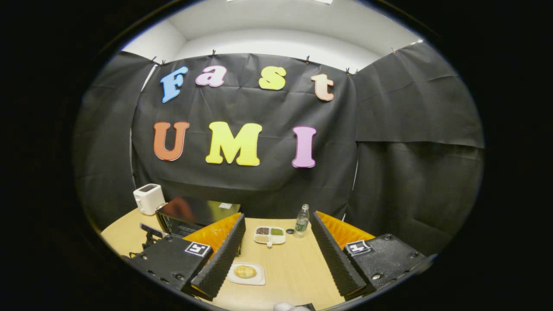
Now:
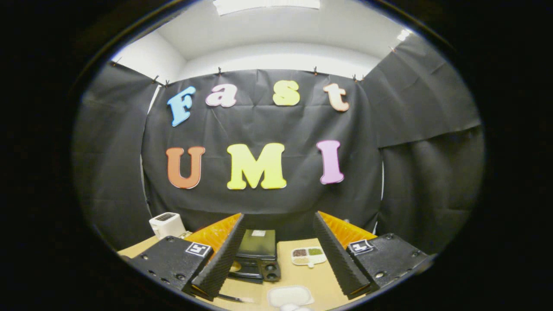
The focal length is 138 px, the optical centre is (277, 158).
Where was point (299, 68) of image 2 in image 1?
[292, 55]
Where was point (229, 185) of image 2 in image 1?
[207, 159]
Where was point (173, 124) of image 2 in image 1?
[163, 100]
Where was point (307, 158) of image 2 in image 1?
[282, 140]
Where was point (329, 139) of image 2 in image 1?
[307, 126]
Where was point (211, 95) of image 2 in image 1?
[201, 75]
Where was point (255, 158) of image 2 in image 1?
[234, 135]
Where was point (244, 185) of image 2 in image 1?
[221, 159]
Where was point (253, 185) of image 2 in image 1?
[229, 161]
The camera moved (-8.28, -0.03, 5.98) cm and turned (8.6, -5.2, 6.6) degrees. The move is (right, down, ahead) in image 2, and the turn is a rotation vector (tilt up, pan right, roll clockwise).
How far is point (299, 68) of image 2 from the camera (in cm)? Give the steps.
Match in image 1: (292, 55)
Lens distortion: too large to triangulate
Estimated depth ≈ 94.7 cm
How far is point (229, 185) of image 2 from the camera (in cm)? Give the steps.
Match in image 1: (207, 159)
Lens distortion: too large to triangulate
Estimated depth ≈ 77.9 cm
